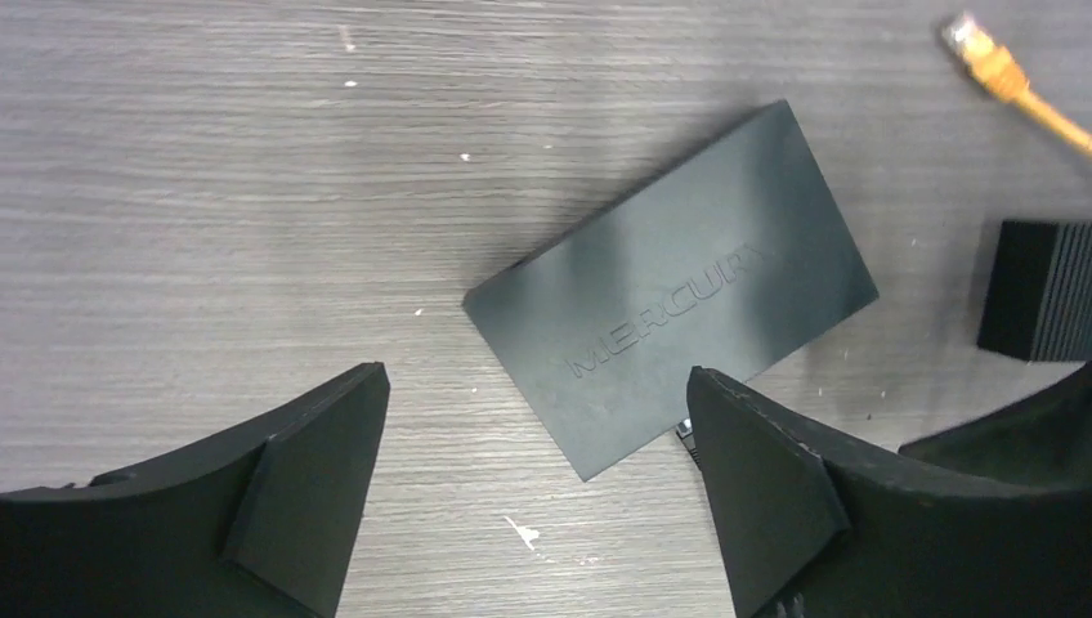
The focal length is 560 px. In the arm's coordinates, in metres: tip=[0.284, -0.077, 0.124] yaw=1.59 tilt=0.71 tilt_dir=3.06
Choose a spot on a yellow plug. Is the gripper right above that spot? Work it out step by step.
Yellow plug: at (988, 58)
Going straight down, the gripper lands at: (518, 319)
Gap right in the picture ≈ 0.208 m
Gap up in the picture ≈ 0.113 m
Picture right, in the arm's axes = (cos(yaw), sin(yaw)) = (cos(1.59), sin(1.59)) = (-0.019, 1.000)
Picture up, in the arm's axes = (-sin(yaw), cos(yaw)) = (-1.000, -0.019)
Move = gap right · picture right + gap up · picture up = 0.208 · (-0.019, 1.000) + 0.113 · (-1.000, -0.019) = (-0.117, 0.206) m
Goal = tip + move = (0.284, -0.077) + (-0.117, 0.206) = (0.167, 0.129) m
Length of the move = √((-0.117)² + 0.206²) = 0.237 m
Lined up (within 0.02 m)? 0.237 ≥ 0.02, so no
